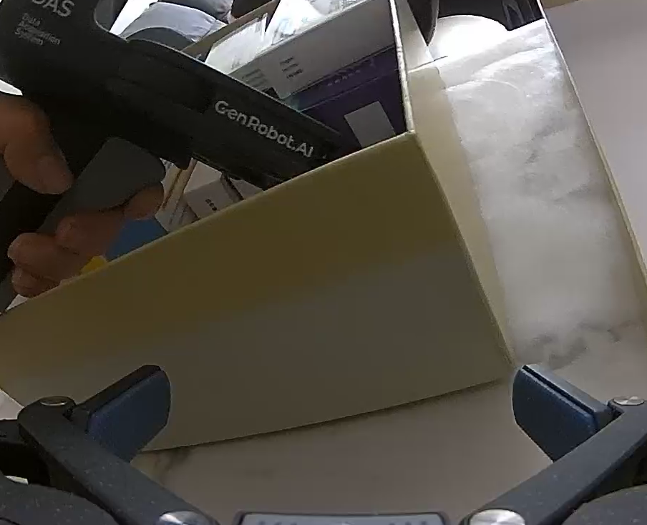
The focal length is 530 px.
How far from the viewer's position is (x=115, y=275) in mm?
173

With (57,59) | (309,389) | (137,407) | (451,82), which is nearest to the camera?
(137,407)

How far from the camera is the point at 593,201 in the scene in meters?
0.245

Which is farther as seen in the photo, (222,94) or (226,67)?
(226,67)

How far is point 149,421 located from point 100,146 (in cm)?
10.5

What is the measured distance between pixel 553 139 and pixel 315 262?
0.666 ft

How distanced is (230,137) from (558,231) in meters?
0.167

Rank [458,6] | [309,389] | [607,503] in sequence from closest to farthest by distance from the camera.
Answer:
[607,503], [309,389], [458,6]

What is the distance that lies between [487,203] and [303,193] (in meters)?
0.168

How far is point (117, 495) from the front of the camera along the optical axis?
0.210ft

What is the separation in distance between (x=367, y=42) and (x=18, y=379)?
0.820 feet

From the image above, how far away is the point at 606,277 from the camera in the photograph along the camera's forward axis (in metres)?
0.211

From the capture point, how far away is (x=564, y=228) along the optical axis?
9.61 inches

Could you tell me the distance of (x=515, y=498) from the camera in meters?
0.062

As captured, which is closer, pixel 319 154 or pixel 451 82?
pixel 319 154

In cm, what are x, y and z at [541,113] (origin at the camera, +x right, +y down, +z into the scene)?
(14.0, -9.6, 31.7)

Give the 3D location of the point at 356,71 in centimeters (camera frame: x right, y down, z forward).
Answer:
(1.7, -10.1, 27.2)

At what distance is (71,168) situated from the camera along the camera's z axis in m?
0.175

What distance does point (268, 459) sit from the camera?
0.761 feet

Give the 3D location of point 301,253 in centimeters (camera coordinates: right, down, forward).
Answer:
(-0.7, -0.3, 16.1)

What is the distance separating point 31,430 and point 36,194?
0.396 feet

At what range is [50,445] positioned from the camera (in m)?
0.074

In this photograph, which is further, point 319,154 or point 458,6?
point 458,6
